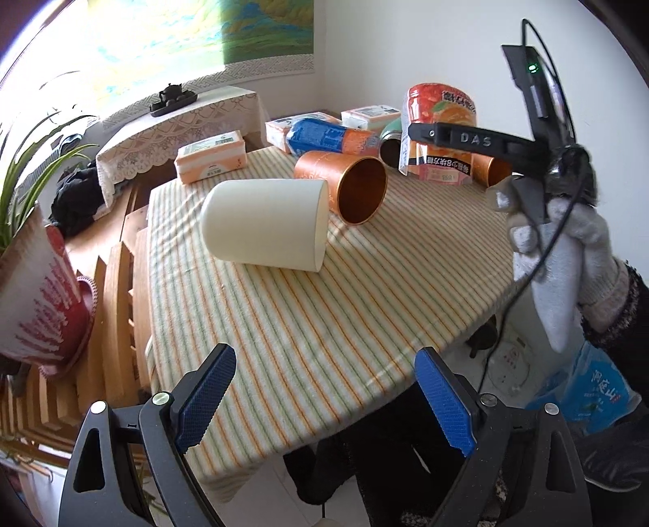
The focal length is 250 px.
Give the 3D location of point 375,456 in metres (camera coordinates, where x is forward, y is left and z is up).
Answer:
(0.356, -0.089, -0.324)

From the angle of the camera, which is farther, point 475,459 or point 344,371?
point 344,371

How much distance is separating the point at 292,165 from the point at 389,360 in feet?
1.006

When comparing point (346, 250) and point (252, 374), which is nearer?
point (252, 374)

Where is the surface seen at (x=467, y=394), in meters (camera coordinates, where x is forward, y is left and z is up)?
(0.071, -0.050, -0.042)

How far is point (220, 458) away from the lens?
121 millimetres

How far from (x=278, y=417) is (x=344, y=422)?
0.044 metres

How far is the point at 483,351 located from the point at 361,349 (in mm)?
1006

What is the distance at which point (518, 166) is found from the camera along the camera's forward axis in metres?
0.120

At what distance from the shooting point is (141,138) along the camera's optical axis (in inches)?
25.74

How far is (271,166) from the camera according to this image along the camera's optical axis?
35.0 cm

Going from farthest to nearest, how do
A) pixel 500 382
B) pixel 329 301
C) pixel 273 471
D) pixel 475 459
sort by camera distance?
1. pixel 500 382
2. pixel 273 471
3. pixel 329 301
4. pixel 475 459

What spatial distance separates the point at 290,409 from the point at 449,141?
0.212 meters

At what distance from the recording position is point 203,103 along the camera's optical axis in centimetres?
76.4

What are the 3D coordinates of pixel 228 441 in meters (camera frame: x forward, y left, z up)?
(0.129, 0.064, -0.109)

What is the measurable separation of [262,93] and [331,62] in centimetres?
53.9

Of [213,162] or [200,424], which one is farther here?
[213,162]

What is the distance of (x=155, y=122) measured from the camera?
0.692 metres

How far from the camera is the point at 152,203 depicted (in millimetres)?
301

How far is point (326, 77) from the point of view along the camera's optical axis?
140.9 cm

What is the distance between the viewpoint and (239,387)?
154 mm

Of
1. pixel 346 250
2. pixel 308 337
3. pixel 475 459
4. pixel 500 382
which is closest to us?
pixel 475 459

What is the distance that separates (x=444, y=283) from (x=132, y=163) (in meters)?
1.110
